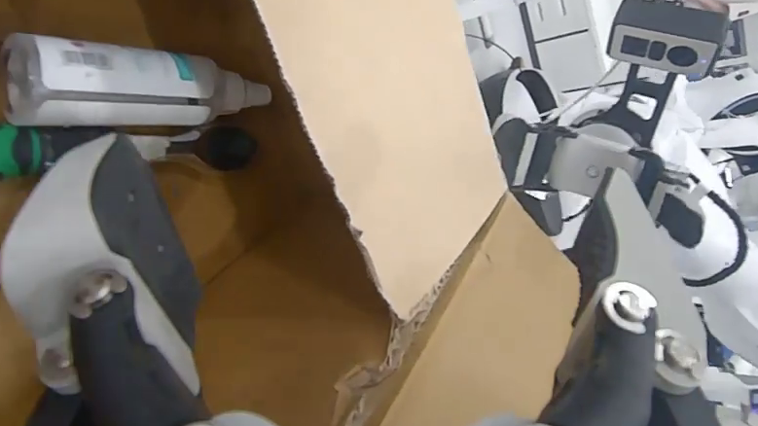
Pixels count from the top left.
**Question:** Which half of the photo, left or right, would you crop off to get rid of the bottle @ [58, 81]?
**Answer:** left

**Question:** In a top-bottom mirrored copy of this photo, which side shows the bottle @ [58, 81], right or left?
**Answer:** left

